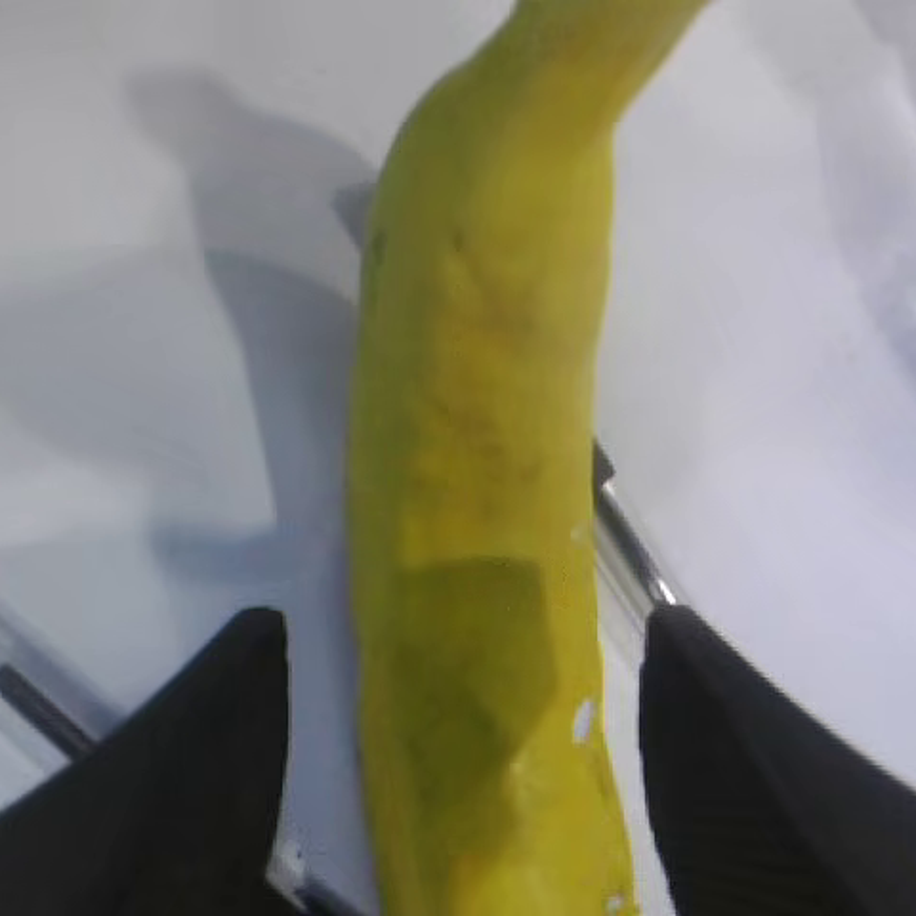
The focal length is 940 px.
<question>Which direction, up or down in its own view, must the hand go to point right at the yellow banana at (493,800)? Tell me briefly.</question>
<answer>The answer is down.</answer>
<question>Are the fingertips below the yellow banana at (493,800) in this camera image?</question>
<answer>No.</answer>
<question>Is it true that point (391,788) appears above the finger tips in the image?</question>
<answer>No.</answer>
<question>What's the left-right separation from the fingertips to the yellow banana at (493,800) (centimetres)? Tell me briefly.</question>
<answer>About 0.4 centimetres to the right, I think.</answer>
